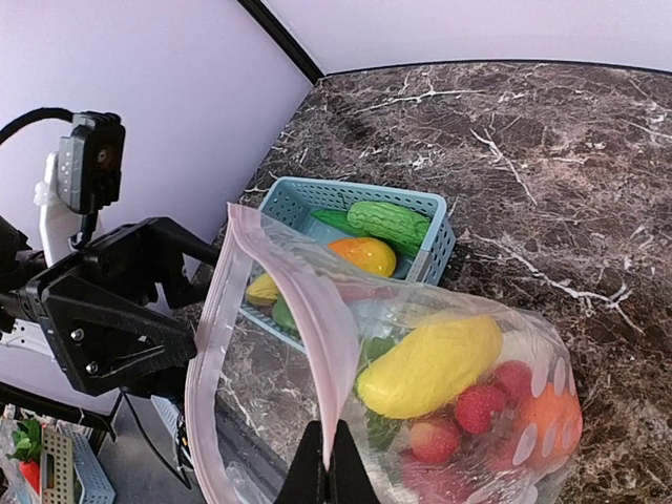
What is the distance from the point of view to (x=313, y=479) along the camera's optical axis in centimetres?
6.5

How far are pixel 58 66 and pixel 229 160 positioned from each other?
0.430 metres

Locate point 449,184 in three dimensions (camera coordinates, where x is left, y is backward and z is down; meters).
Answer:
(-0.168, -0.466, -0.093)

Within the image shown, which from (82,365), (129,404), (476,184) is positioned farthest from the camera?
(129,404)

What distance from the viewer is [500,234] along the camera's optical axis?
0.391 meters

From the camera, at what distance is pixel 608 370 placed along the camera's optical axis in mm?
257

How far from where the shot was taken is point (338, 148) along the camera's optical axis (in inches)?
25.30

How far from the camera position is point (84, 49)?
1.629ft

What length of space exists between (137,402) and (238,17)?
35.11 inches

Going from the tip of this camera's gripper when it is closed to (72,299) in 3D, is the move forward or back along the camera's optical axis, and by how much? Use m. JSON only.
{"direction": "forward", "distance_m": 0.045}

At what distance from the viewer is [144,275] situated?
0.230m

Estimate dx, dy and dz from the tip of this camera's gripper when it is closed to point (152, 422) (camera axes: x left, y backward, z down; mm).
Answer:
(339, -498, 280)

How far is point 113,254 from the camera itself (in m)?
0.191

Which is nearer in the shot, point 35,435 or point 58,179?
point 58,179

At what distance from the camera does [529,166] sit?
40.3cm

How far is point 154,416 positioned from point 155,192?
44.9 cm

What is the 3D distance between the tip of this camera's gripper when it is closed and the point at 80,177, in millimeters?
167

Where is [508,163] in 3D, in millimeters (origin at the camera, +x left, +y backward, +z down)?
(-241, -424, -118)

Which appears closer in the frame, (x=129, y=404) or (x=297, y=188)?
(x=297, y=188)

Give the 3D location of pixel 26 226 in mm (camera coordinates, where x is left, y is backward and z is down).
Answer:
(553, -503, -48)

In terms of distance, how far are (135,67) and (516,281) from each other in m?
0.741

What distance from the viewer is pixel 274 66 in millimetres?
798

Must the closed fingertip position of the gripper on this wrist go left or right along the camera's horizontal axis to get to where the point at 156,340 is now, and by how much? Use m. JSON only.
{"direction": "left", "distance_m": 0.080}

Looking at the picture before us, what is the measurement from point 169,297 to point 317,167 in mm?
462

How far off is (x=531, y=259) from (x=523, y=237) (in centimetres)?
3.0

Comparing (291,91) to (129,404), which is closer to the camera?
(129,404)

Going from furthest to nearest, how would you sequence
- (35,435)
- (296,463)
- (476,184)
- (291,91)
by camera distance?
(291,91) > (35,435) > (476,184) > (296,463)
